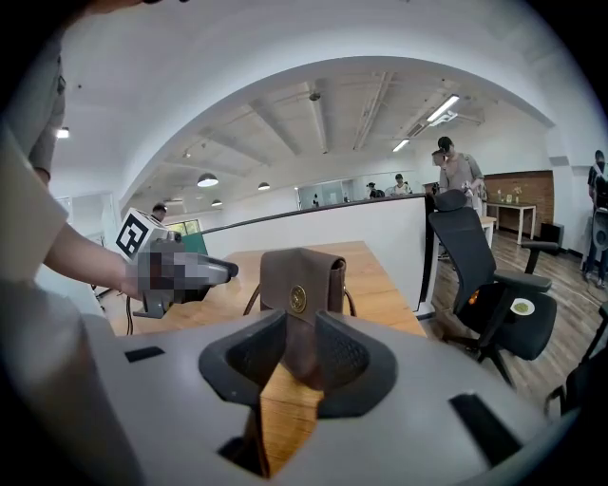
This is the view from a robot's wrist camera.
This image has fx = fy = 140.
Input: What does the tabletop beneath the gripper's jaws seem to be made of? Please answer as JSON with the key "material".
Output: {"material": "wood"}
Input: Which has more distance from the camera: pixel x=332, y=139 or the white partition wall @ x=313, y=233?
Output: pixel x=332, y=139
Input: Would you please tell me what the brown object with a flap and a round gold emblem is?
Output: It is a small brown handbag.
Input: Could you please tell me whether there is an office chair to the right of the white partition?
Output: Yes, there is.
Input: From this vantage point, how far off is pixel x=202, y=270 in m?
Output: around 0.18 metres
